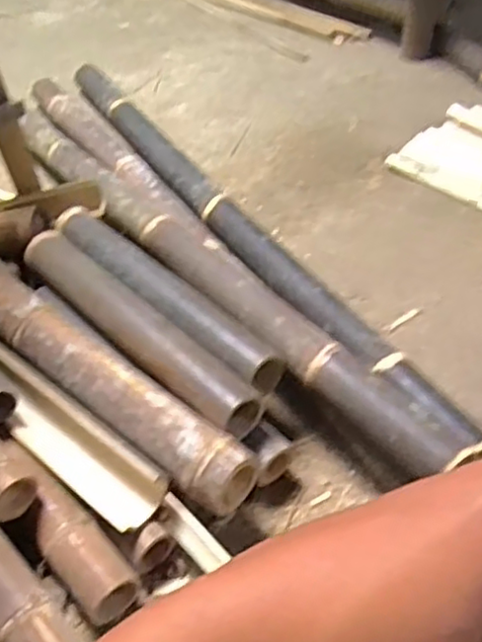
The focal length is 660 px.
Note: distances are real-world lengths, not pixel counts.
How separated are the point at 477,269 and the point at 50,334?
0.760 meters

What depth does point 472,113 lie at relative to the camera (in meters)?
1.528

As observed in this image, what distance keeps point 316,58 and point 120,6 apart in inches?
28.97

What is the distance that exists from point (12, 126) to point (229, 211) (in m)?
0.419

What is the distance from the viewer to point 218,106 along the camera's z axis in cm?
169.7

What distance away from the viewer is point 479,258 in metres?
1.242

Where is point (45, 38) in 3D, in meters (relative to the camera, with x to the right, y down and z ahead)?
(-0.577, -0.835, 1.969)

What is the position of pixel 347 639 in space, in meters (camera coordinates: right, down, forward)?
(0.039, 0.117, 0.242)

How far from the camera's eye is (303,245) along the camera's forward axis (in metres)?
1.293

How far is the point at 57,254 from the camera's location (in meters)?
1.088

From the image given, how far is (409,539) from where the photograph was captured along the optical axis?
0.268 metres

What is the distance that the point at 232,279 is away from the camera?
3.452 feet

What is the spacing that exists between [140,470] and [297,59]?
1405mm

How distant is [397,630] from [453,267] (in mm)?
1060

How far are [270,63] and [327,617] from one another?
1.809 meters

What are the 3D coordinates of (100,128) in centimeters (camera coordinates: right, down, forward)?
(-32.4, -44.0, 152.7)

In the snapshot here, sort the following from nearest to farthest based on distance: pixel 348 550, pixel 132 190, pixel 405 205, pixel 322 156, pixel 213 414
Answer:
pixel 348 550 < pixel 213 414 < pixel 132 190 < pixel 405 205 < pixel 322 156

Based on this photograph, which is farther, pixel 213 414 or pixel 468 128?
pixel 468 128

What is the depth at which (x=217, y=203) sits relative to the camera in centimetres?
128.9

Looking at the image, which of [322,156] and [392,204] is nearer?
[392,204]

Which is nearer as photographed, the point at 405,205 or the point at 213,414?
the point at 213,414

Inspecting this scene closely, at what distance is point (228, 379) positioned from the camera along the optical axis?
2.899 feet

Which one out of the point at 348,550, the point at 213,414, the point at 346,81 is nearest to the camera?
the point at 348,550
